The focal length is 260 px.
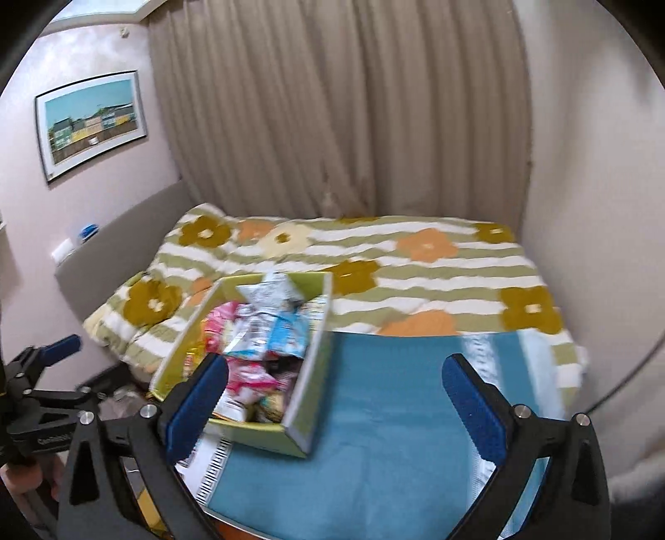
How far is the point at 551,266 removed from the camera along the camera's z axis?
2.793 ft

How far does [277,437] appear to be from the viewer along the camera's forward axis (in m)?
0.269

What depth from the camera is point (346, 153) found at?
4.008ft

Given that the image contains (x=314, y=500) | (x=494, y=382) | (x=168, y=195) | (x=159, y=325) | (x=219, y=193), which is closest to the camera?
(x=314, y=500)

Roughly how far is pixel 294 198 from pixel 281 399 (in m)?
1.368

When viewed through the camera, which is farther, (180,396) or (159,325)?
(159,325)

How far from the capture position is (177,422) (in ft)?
0.217

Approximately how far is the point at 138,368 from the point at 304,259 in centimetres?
84.9

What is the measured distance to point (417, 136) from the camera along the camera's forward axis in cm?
108.7

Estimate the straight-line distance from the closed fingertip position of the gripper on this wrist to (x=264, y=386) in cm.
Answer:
23.5

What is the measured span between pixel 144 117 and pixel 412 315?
5.996 feet

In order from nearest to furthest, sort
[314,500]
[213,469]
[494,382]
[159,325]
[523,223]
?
[314,500]
[213,469]
[494,382]
[159,325]
[523,223]

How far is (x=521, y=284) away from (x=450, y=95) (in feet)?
3.157

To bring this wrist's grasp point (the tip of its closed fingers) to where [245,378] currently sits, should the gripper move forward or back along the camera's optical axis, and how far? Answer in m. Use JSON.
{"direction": "forward", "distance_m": 0.192}

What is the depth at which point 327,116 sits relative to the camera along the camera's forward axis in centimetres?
108.3

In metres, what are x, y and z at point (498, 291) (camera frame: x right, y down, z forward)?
(0.594, 0.029, 0.774)

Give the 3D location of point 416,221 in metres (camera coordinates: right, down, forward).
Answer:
(0.421, -0.315, 1.213)

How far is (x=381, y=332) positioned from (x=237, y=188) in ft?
4.285

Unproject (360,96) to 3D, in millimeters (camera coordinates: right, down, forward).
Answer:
(140, -918, 1005)

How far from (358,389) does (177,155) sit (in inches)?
66.86

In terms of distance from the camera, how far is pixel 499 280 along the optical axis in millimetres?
816

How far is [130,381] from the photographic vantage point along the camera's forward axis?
953mm

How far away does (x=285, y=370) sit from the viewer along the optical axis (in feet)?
1.169

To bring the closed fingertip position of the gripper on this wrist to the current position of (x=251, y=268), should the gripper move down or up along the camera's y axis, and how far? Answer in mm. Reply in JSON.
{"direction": "up", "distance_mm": 106}

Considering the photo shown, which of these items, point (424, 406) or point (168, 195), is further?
point (168, 195)

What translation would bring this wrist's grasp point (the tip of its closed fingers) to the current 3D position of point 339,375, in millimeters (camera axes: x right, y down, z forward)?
(12, 129, 312)

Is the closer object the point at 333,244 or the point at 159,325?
the point at 159,325
